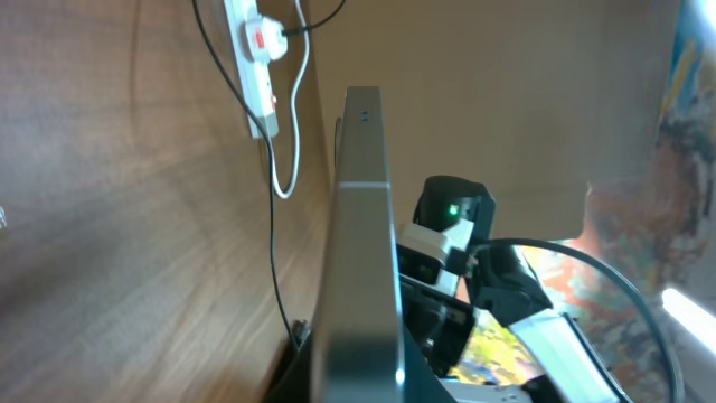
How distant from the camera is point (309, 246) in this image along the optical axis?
2.426 ft

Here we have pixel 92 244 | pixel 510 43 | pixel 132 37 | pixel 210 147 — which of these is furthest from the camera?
pixel 510 43

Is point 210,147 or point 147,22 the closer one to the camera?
point 147,22

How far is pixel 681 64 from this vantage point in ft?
7.105

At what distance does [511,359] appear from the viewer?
8.141ft

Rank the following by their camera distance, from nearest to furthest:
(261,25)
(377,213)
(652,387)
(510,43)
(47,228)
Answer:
(377,213) < (47,228) < (261,25) < (510,43) < (652,387)

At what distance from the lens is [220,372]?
1.287 ft

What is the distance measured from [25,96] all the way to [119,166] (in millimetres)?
73

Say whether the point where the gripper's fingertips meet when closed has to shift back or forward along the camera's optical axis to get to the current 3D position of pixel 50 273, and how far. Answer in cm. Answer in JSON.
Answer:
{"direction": "forward", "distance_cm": 11.9}

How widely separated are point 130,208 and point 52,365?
0.112 m

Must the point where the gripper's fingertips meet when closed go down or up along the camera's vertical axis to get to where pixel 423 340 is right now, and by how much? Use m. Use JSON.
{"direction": "down", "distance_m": 0.071}

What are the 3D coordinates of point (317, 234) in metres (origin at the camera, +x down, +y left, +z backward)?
(0.071, 0.092, -0.801)

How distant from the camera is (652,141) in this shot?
85.2 centimetres

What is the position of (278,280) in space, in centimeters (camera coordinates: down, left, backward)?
(12.2, 12.6, -56.7)

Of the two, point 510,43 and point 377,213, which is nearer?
point 377,213

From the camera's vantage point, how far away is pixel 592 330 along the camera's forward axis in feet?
9.291

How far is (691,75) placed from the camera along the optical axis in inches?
85.78

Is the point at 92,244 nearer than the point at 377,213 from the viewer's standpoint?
No

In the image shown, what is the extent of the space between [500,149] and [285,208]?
556 millimetres

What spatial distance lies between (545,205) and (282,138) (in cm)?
69.3

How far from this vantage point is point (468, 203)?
33.6cm

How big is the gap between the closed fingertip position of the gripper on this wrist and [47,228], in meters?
0.219

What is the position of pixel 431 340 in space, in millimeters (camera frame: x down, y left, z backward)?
(110, -58, -288)

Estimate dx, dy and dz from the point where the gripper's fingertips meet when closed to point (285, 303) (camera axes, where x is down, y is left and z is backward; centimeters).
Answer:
(13.3, 11.9, -50.1)

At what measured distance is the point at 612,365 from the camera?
2914mm

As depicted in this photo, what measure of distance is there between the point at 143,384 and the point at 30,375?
0.307ft

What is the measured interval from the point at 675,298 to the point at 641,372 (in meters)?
0.967
